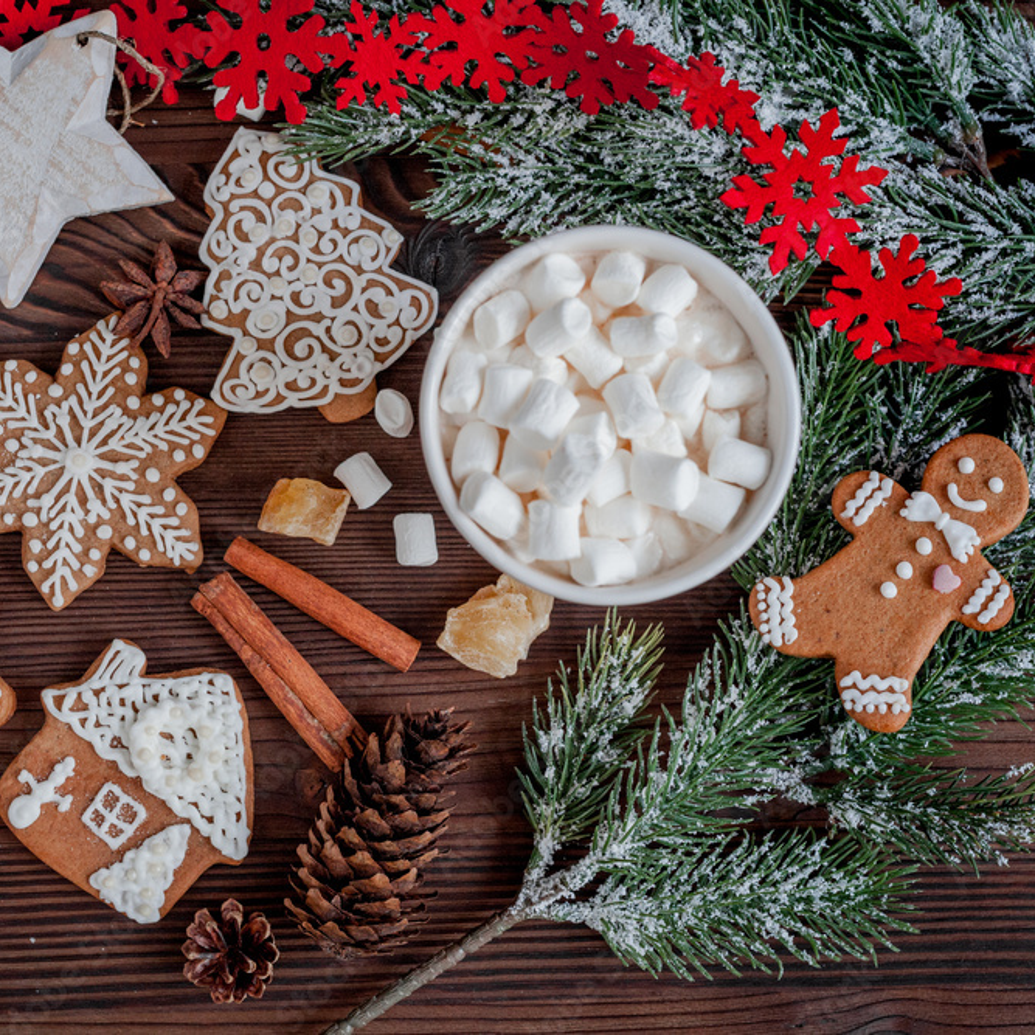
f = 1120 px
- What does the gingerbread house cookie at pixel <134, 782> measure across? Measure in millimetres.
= 71
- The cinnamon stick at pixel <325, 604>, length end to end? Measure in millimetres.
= 64
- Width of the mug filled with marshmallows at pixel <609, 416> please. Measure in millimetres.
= 99
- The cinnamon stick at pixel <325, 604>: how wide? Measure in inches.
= 0.4
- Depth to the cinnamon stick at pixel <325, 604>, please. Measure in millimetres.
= 337
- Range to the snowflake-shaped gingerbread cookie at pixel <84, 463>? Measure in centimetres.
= 34.1
